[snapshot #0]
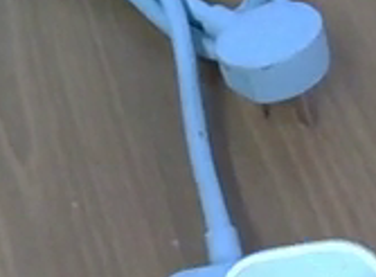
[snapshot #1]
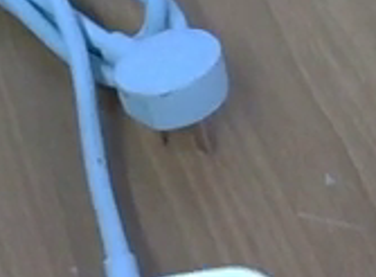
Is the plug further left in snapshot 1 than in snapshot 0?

yes

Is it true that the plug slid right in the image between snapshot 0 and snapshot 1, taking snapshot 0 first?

no

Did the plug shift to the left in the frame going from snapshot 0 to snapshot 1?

yes

